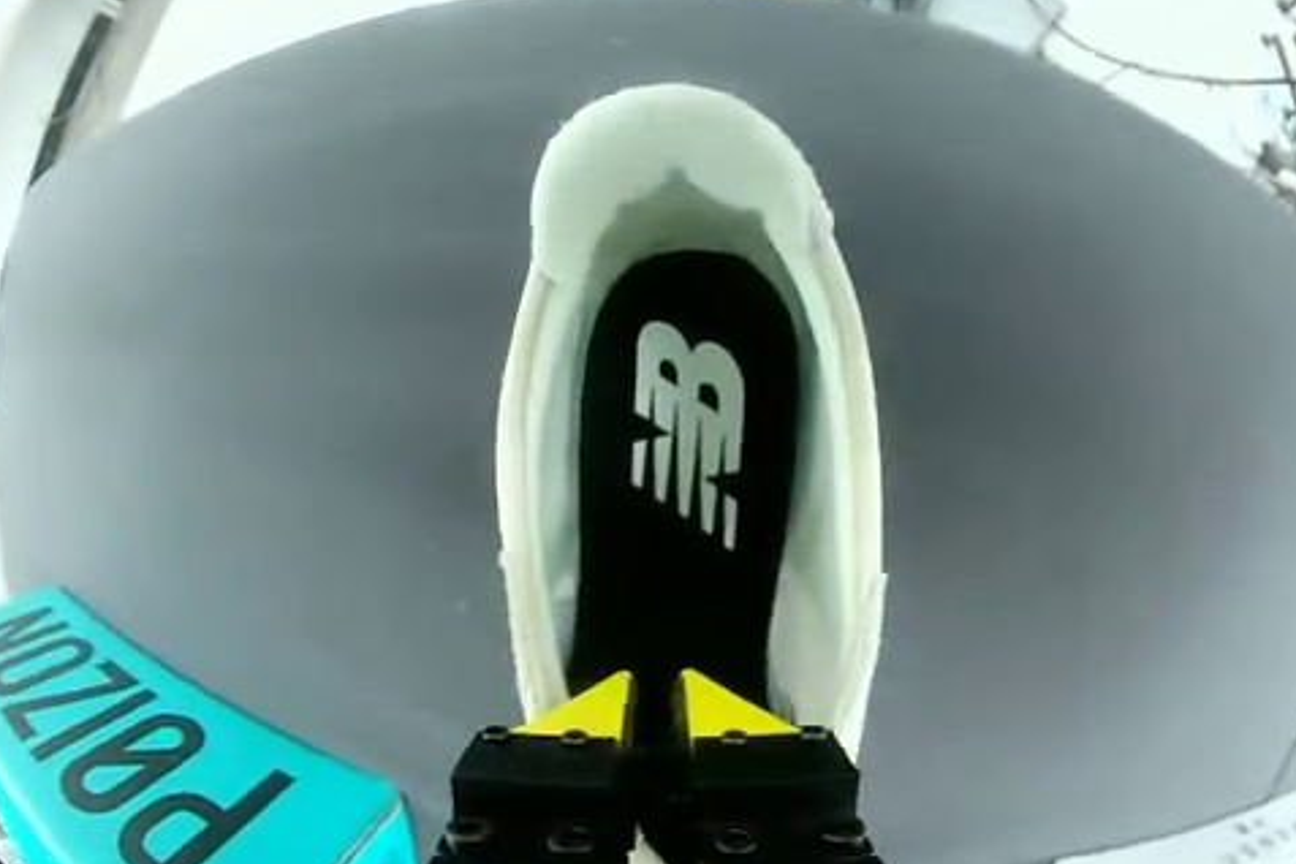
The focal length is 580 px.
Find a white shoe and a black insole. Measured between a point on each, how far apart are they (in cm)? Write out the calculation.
White shoe: at (688, 408), depth ≈ 15.0 cm
Black insole: at (694, 349), depth ≈ 14.6 cm
Offset across the image ≈ 1.5 cm
Depth offset = 15.0 − 14.6 = 0.4 cm
Total distance = √(offset across the image² + depth offset²) = √(1.5² + 0.4²) = 1.6 cm
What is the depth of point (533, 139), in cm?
19.2
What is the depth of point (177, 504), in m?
0.231
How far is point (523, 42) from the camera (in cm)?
18.9
